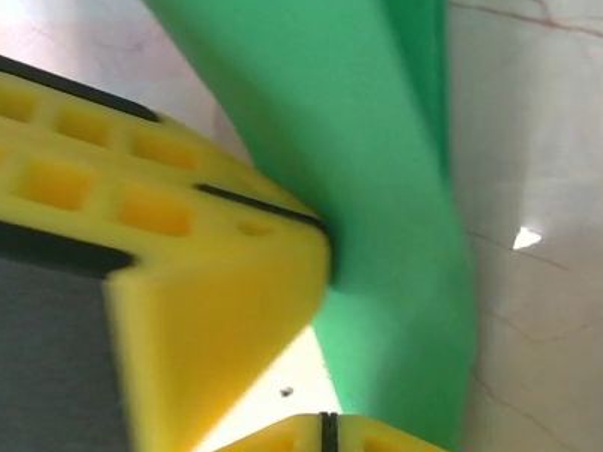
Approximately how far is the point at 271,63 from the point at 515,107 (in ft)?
0.131

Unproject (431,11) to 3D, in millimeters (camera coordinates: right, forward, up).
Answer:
(16, 72, 27)

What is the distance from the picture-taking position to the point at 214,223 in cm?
7.9

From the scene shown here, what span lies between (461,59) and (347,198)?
2.7cm

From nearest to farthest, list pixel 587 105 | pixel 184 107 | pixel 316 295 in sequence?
1. pixel 587 105
2. pixel 316 295
3. pixel 184 107

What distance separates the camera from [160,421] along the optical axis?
72 mm

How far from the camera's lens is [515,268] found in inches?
2.97

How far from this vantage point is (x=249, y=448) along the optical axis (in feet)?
0.257

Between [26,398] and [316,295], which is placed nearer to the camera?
[26,398]

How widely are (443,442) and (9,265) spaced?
6.7 cm

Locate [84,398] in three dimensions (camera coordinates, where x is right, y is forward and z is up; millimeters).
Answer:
(-25, 67, -20)

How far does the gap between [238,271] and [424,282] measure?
0.092ft

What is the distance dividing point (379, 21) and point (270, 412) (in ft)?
0.284

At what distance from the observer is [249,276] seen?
75 millimetres

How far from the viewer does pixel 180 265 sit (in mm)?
67

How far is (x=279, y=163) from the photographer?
0.326 feet

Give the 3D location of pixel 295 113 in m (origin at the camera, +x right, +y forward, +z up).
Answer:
(-0.001, 0.093, 0.018)

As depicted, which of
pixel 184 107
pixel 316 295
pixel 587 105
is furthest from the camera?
pixel 184 107

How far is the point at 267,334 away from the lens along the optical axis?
3.29 inches

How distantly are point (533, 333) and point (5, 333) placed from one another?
2.48 inches

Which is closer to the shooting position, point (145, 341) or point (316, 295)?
point (145, 341)

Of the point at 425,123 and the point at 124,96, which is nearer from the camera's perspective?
the point at 425,123

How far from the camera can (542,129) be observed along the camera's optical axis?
0.068 meters
